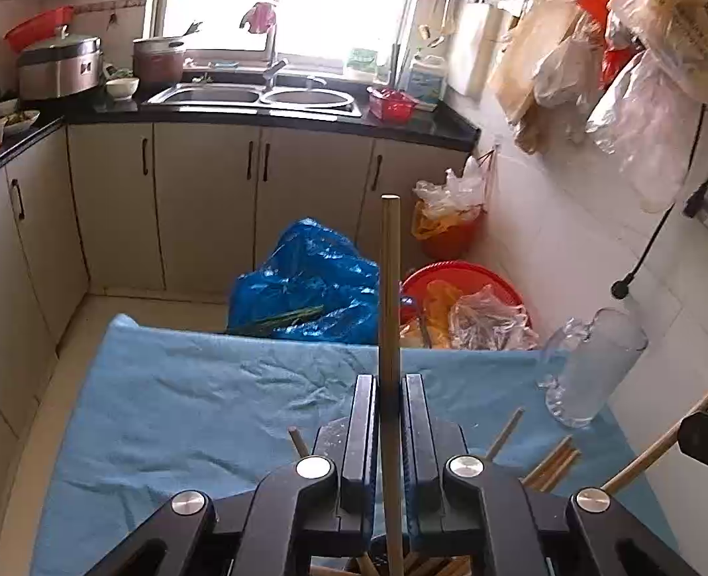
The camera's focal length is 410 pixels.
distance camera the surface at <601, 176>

0.696 m.

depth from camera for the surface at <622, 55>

0.501 m.

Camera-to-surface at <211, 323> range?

1.507 m.

